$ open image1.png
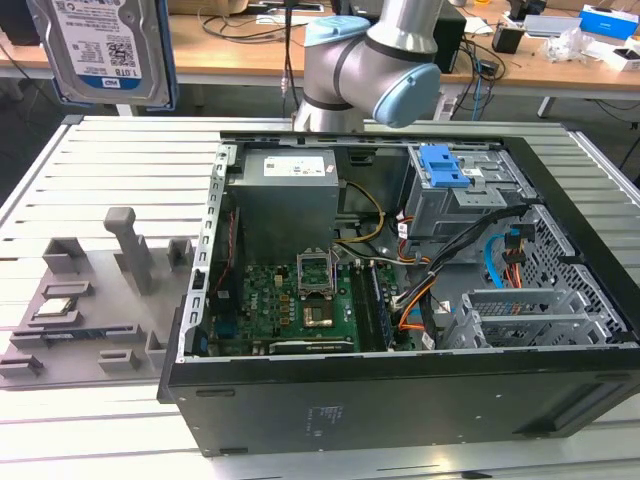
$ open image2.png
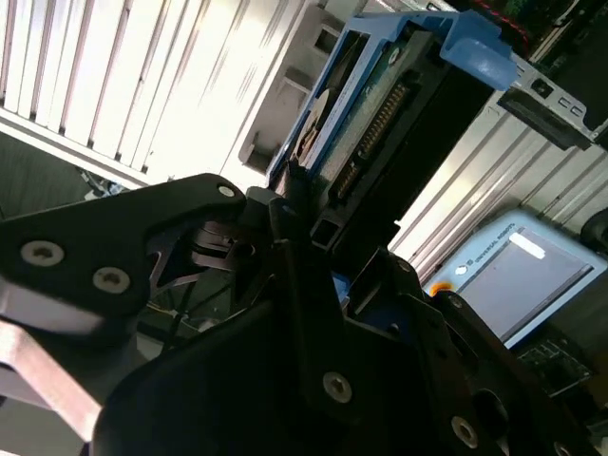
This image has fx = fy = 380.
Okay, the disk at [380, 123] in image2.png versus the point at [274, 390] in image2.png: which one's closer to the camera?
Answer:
the point at [274, 390] in image2.png
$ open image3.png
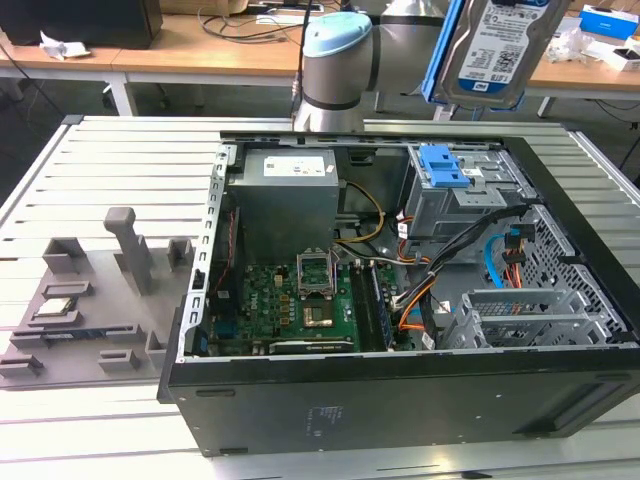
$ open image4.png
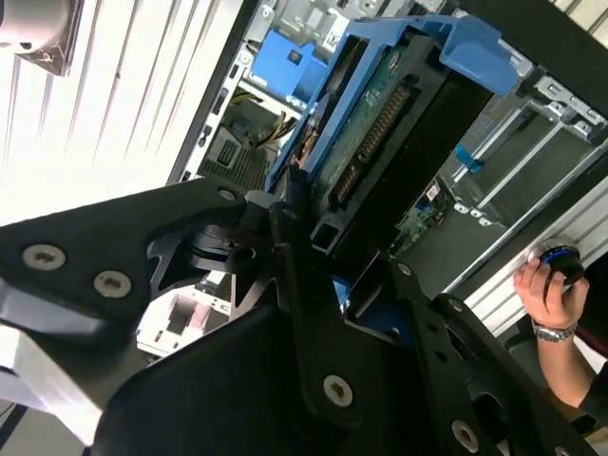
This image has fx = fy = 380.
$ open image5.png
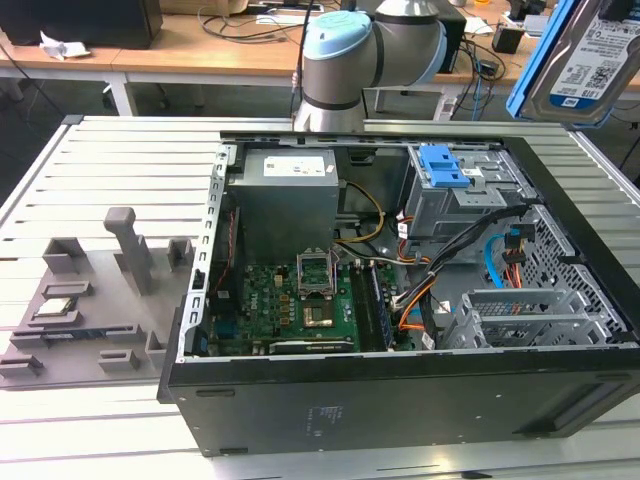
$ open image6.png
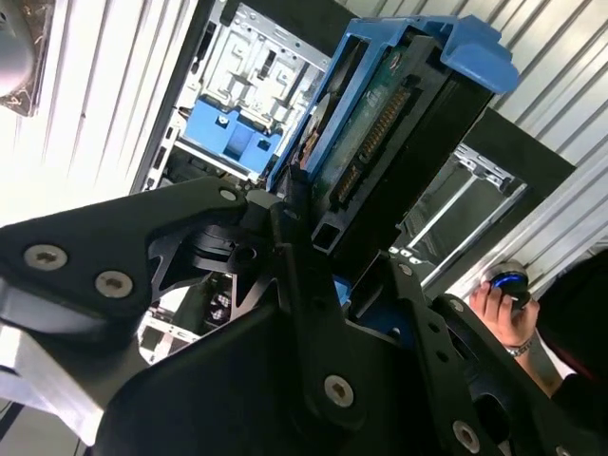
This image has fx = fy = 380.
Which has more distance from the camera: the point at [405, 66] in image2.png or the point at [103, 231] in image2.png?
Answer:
the point at [405, 66] in image2.png
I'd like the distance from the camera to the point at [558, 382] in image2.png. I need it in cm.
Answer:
about 192.0 centimeters
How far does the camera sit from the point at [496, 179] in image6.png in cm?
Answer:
about 37.1 centimeters
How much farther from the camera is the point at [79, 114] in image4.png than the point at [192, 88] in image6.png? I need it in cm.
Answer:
19.2 centimeters
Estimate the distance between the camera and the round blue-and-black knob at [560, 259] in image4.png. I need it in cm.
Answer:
about 58.0 centimeters
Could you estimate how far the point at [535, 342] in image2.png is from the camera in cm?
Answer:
about 178.0 centimeters
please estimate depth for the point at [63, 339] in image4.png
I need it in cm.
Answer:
about 6.3 centimeters
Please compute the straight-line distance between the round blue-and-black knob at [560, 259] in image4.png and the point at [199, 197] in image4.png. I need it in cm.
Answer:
about 64.6 centimeters
